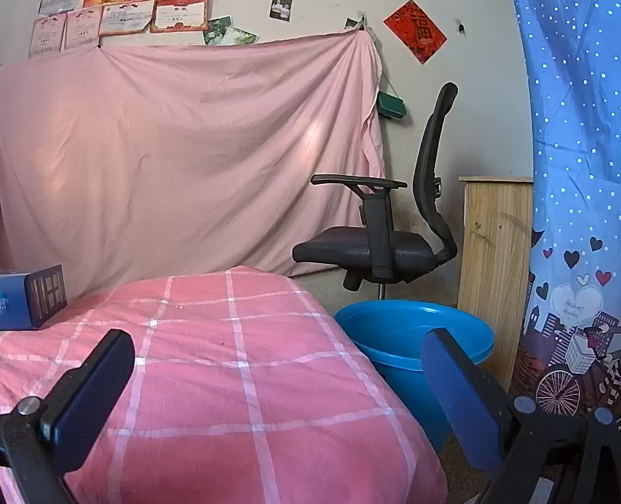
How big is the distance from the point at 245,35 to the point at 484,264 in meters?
1.342

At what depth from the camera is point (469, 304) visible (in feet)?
3.009

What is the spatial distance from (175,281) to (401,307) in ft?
1.352

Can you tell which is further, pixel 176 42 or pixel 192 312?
pixel 176 42

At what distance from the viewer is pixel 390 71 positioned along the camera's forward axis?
1.495m

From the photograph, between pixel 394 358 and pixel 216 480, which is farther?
pixel 394 358

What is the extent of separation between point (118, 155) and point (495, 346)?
1512 millimetres

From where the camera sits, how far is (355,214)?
1508 mm

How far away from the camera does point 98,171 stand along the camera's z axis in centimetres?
115.4

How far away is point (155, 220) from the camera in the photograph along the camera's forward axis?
1271 mm

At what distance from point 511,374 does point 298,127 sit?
4.052ft

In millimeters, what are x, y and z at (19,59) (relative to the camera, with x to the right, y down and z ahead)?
(-1365, -922, 932)

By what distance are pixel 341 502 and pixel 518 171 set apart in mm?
2250

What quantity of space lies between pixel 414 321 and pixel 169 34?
147.5 cm

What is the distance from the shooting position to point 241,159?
1346 millimetres

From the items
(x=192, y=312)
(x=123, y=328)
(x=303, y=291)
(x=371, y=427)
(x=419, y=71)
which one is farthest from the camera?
(x=419, y=71)

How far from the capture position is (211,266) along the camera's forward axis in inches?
53.67

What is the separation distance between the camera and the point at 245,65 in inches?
50.15

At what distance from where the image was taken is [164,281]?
1.774ft

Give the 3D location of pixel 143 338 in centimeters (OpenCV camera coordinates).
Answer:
(-18.5, 10.0, 33.4)

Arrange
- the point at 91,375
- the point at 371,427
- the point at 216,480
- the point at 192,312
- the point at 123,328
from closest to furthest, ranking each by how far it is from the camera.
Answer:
the point at 91,375
the point at 216,480
the point at 371,427
the point at 123,328
the point at 192,312

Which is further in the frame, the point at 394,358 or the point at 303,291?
the point at 303,291

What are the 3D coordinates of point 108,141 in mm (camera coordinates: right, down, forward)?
(-828, -458, 1153)
